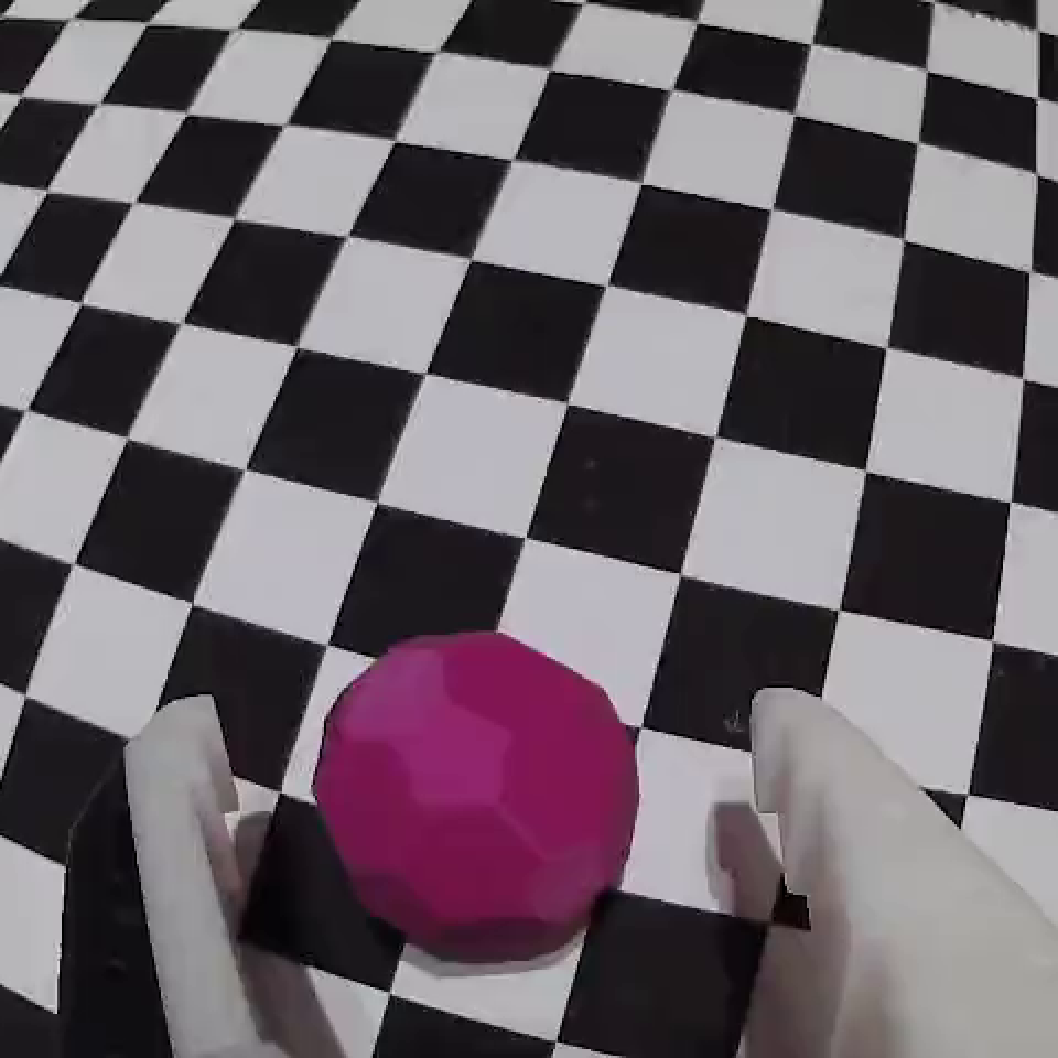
The true width of the pink ball at x=479, y=796 is 1.3 in.
From the look of it, the pink ball at x=479, y=796 is 4.2 in from the camera.
From the look of it, the checkered cloth at x=785, y=331 is 6.6 in from the camera.
